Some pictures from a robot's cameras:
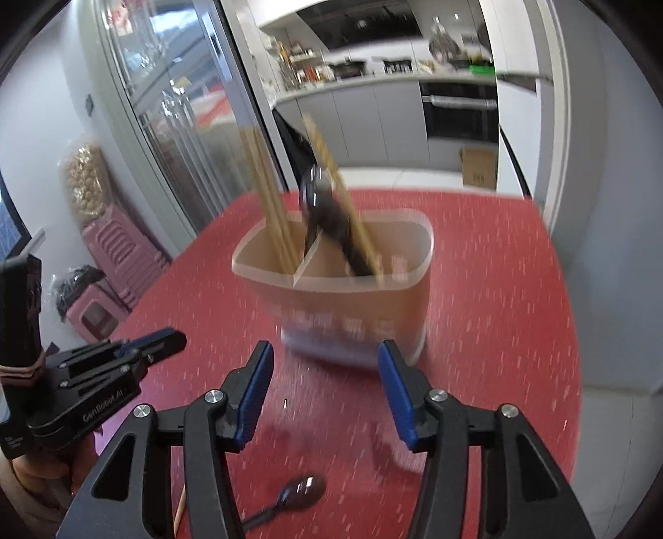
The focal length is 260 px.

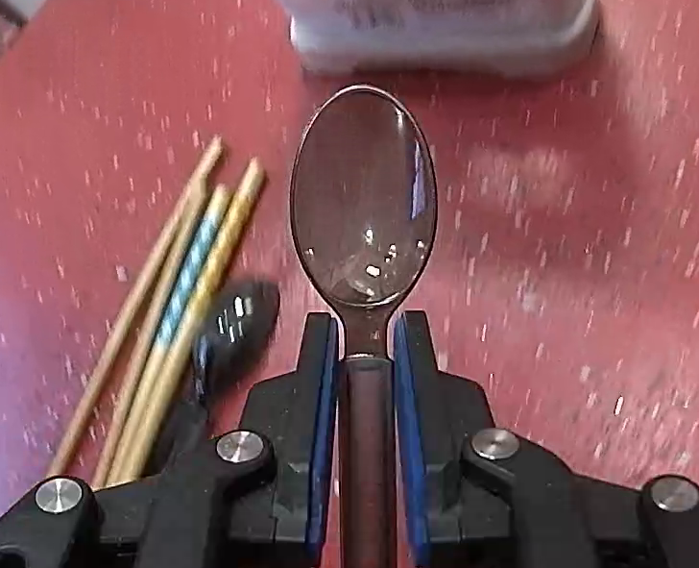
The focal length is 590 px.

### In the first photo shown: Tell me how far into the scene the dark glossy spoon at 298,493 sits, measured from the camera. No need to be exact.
166 millimetres

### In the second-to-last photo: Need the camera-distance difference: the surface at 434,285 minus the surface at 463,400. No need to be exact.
104 millimetres

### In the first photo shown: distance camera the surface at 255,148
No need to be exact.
212 millimetres

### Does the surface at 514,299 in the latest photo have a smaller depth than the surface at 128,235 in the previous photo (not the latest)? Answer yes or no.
Yes

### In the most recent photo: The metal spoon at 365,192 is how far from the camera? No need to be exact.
122 millimetres

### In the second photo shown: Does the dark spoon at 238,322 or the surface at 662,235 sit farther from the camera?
The dark spoon at 238,322

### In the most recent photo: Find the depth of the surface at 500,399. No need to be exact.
195 millimetres

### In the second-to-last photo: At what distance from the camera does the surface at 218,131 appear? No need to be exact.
668 millimetres

